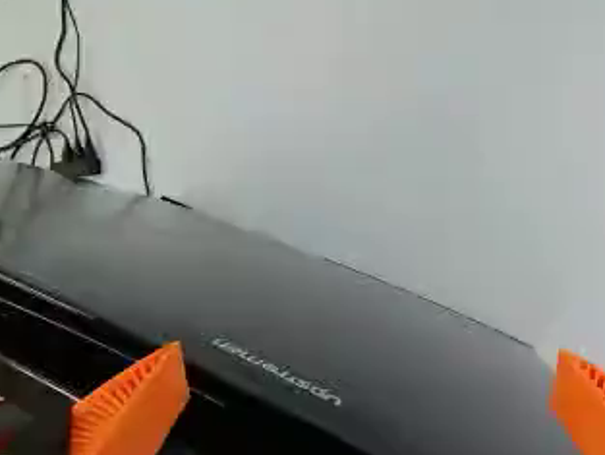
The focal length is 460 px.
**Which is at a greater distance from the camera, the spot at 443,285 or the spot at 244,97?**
spot at 244,97

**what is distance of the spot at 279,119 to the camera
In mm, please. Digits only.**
1070

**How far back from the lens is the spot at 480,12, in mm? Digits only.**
940

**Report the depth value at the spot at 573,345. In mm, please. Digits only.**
798

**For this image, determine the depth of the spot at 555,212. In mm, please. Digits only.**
838

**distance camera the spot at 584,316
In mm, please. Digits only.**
795

